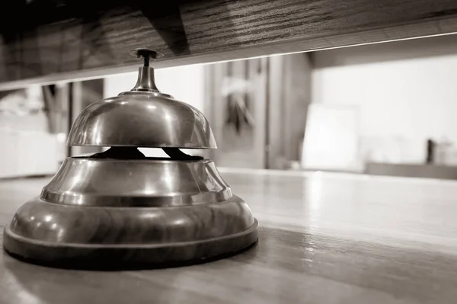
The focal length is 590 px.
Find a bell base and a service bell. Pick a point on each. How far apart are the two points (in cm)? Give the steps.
Bell base: pixel (126, 251), depth ~ 20.2 cm
Service bell: pixel (133, 190), depth ~ 21.2 cm
Offset in the image plane ~ 2.0 cm
Depth offset = 21.2 - 20.2 = 1.0 cm
Distance = sqrt(offset in the image plane**2 + depth offset**2) = sqrt(2.0**2 + 1.0**2) = 2.2 cm
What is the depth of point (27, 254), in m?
0.209
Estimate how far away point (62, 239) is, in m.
0.205
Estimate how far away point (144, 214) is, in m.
0.208
